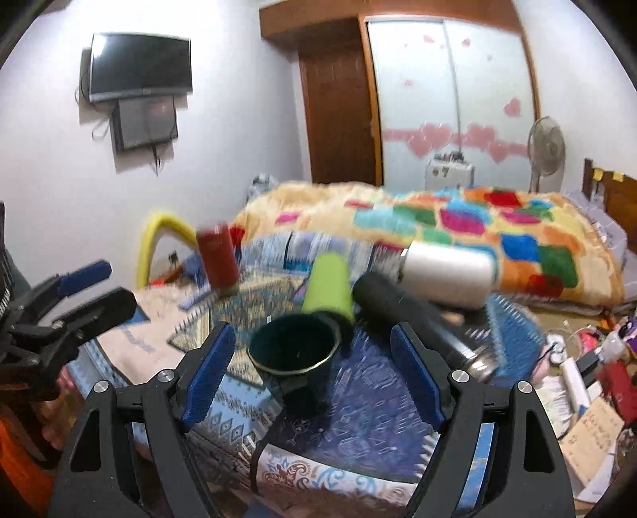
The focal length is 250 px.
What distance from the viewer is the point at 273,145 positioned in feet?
7.273

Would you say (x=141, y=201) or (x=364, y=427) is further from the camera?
(x=141, y=201)

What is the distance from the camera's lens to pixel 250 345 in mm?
181

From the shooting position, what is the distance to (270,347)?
206mm

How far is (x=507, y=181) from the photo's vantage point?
4.957ft

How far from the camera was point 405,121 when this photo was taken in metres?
1.718

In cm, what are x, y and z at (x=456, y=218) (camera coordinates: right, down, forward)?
(46.8, -14.7, 69.1)

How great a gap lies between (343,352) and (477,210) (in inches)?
30.80

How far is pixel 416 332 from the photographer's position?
0.223 m

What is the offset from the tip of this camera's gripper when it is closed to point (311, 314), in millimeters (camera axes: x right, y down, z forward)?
(-2, 6, 80)

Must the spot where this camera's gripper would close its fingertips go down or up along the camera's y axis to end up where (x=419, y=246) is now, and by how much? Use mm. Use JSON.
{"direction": "up", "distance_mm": 63}

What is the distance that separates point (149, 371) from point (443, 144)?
7.352 ft

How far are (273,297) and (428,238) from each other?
0.448m

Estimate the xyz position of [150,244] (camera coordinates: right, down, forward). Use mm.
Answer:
(-887, -107, 1143)

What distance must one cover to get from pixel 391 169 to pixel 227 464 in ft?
7.283

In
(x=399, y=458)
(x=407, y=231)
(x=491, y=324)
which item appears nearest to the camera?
(x=399, y=458)

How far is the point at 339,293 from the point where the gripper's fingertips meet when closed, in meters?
0.164

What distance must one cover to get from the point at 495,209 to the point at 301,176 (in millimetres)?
2422

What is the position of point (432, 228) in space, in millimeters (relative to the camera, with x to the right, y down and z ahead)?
(353, -105, 656)

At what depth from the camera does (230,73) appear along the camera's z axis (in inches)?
57.86

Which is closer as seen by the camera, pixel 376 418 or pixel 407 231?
pixel 376 418

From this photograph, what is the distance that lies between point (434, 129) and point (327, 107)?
132.9cm

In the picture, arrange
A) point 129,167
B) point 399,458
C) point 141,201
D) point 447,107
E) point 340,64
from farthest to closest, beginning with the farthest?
point 340,64
point 447,107
point 141,201
point 129,167
point 399,458

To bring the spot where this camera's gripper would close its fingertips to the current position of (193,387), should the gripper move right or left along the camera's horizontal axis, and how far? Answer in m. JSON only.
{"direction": "left", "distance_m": 0.039}

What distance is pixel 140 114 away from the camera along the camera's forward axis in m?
0.867

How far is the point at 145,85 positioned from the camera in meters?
0.821
